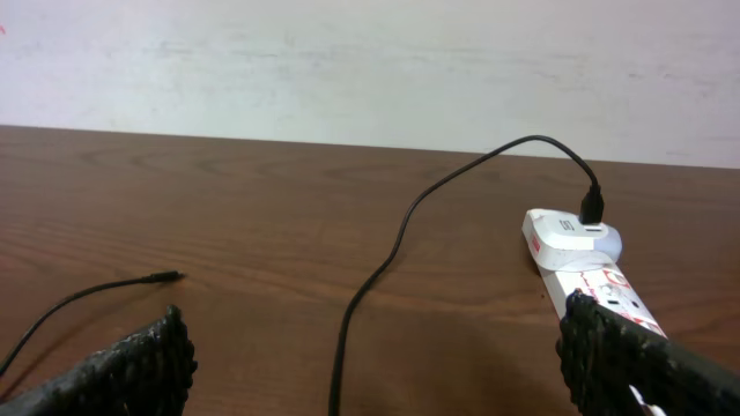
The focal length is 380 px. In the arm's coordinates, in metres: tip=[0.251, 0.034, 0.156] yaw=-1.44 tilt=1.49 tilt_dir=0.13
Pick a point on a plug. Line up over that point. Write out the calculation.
Plug: at (165, 277)
Going straight down, the gripper lands: below the image
Error right in the image: about -0.186 m
Error up in the image: about 0.203 m
Image right, in the arm's axes = (cos(yaw), sin(yaw)) = (cos(-1.44), sin(-1.44)) = (0.130, -0.991)
Image up, in the arm's axes = (-sin(yaw), cos(yaw)) = (0.991, 0.130)
Move = error right * image right + error up * image up = -0.186 * (0.130, -0.991) + 0.203 * (0.991, 0.130) = (0.177, 0.211) m
Target = tip + move = (0.251, 0.034) + (0.177, 0.211) = (0.428, 0.245) m
Distance to move = sqrt(0.177^2 + 0.211^2) = 0.275 m
Lined up before the move (within 0.02 m)? 0.275 >= 0.02, so no
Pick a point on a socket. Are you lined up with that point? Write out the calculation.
Socket: at (590, 272)
Going straight down, the gripper lands: below the image
Error right in the image: about 0.191 m
Error up in the image: about 0.185 m
Image right, in the arm's axes = (cos(yaw), sin(yaw)) = (cos(-1.44), sin(-1.44)) = (0.130, -0.991)
Image up, in the arm's axes = (-sin(yaw), cos(yaw)) = (0.991, 0.130)
Move = error right * image right + error up * image up = 0.191 * (0.130, -0.991) + 0.185 * (0.991, 0.130) = (0.208, -0.165) m
Target = tip + move = (0.251, 0.034) + (0.208, -0.165) = (0.459, -0.131) m
Distance to move = sqrt(0.208^2 + (-0.165)^2) = 0.265 m
Lined up (within 0.02 m)? 0.265 >= 0.02, so no
